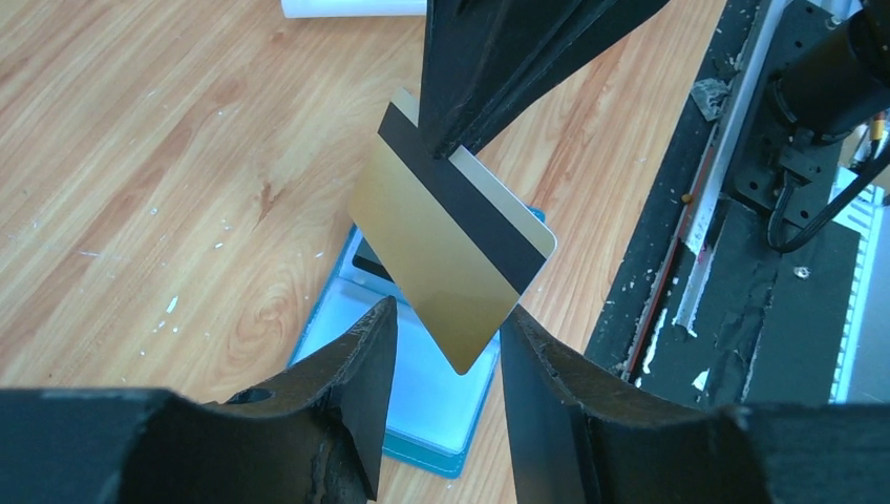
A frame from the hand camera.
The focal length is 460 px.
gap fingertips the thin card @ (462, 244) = 2.6 cm.
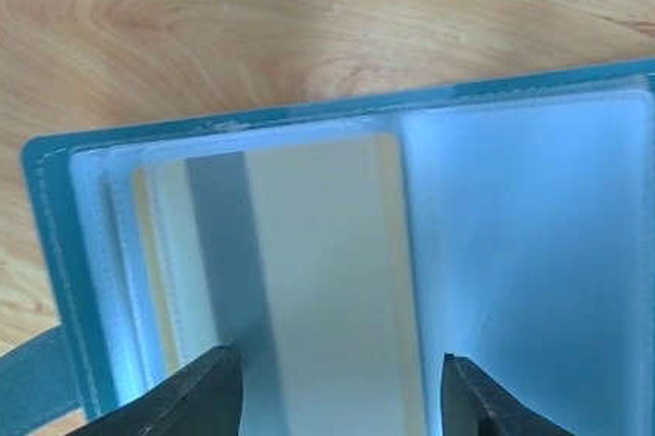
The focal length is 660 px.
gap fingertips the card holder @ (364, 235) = 3.0 cm.
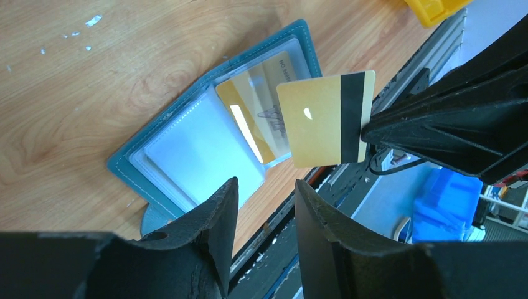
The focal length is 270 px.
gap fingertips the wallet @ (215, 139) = 5.6 cm.
